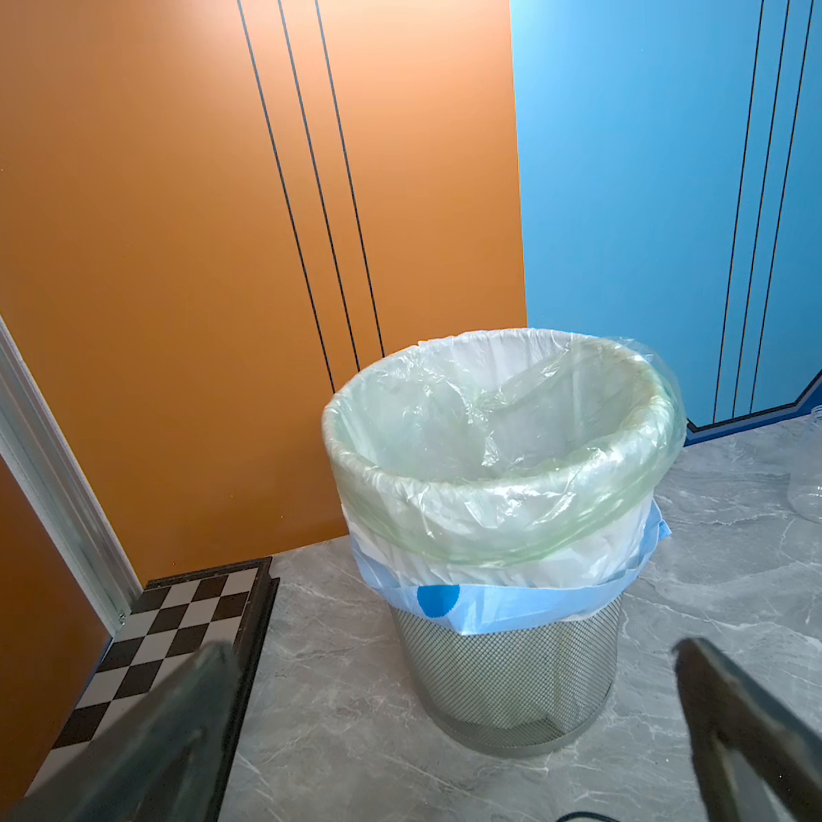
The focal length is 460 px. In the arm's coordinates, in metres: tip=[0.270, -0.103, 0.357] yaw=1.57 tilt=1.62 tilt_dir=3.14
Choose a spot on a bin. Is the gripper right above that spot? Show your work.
Bin: pixel (498, 442)
Going straight down, the gripper lands: below the picture
Offset right in the picture ≈ 0.026 m
Offset up in the picture ≈ 0.371 m
Picture right, in the arm's axes = (cos(yaw), sin(yaw)) = (cos(1.57), sin(1.57)) = (0.001, 1.000)
Picture up, in the arm's axes = (-sin(yaw), cos(yaw)) = (-1.000, 0.001)
Move = offset right × picture right + offset up × picture up = 0.026 × (0.001, 1.000) + 0.371 × (-1.000, 0.001) = (-0.371, 0.026) m
Goal = tip + move = (0.270, -0.103) + (-0.371, 0.026) = (-0.101, -0.077) m
Length of the move = √((-0.371)² + 0.026²) = 0.372 m
Lined up (within 0.02 m)? 0.372 ≥ 0.02, so no
